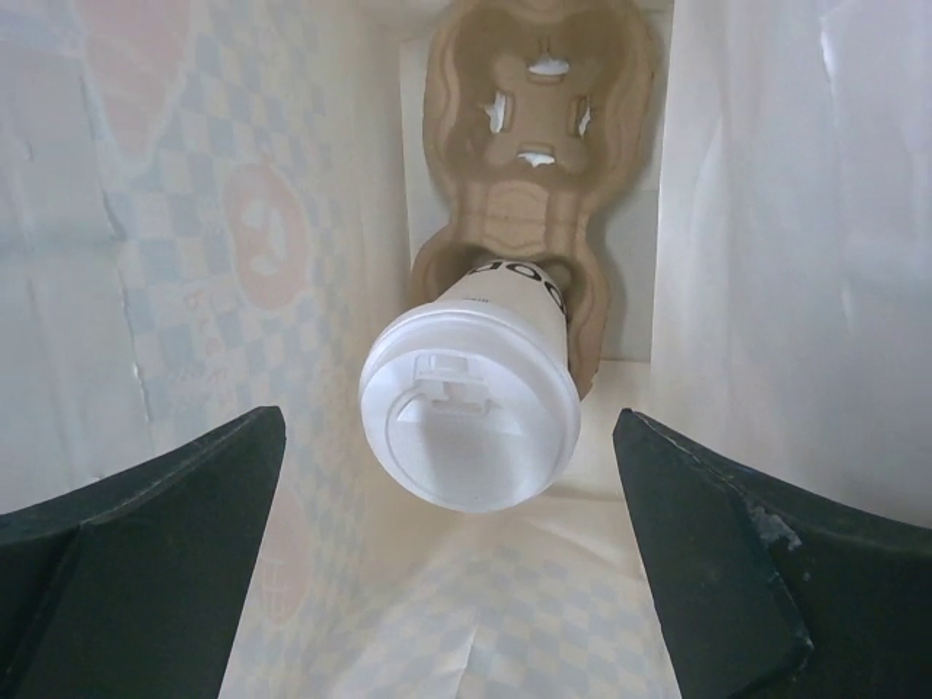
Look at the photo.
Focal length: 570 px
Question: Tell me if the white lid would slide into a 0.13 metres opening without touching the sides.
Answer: Yes

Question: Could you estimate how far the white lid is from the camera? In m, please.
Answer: 0.211 metres

